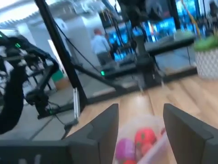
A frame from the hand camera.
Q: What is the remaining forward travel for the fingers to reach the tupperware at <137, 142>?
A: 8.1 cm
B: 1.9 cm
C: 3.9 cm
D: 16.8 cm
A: D: 16.8 cm
